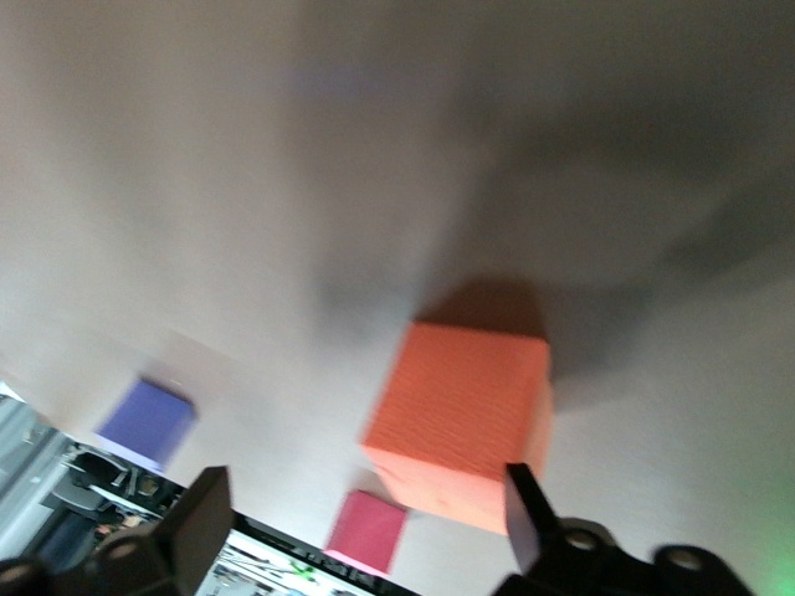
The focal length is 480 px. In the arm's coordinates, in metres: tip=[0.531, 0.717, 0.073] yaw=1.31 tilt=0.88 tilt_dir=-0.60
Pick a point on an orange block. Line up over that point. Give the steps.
Orange block: pixel (466, 416)
Spot straight below the gripper: (394, 414)
Offset right in the image ~ 0.025 m
Offset up in the image ~ 0.005 m
Image right, in the arm's axes = (cos(yaw), sin(yaw)) = (cos(1.31), sin(1.31)) = (0.258, 0.966)
Image up, in the arm's axes = (-sin(yaw), cos(yaw)) = (-0.966, 0.258)
Move = offset right * image right + offset up * image up = 0.025 * (0.258, 0.966) + 0.005 * (-0.966, 0.258) = (0.002, 0.025) m
Target = tip + move = (0.531, 0.717) + (0.002, 0.025) = (0.533, 0.742) m
Length of the move = sqrt(0.002**2 + 0.025**2) = 0.025 m
Lined up to begin with (within 0.02 m)? 0.025 >= 0.02, so no
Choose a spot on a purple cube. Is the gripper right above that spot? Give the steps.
Purple cube: pixel (147, 421)
Spot straight below the gripper: (394, 414)
Offset right in the image ~ -0.254 m
Offset up in the image ~ -0.255 m
Image right, in the arm's axes = (cos(yaw), sin(yaw)) = (cos(1.31), sin(1.31)) = (0.258, 0.966)
Image up, in the arm's axes = (-sin(yaw), cos(yaw)) = (-0.966, 0.258)
Move = offset right * image right + offset up * image up = -0.254 * (0.258, 0.966) + (-0.255) * (-0.966, 0.258) = (0.181, -0.311) m
Target = tip + move = (0.531, 0.717) + (0.181, -0.311) = (0.712, 0.406) m
Length of the move = sqrt(0.181**2 + (-0.311)**2) = 0.360 m
Lined up (within 0.02 m)? 0.360 >= 0.02, so no
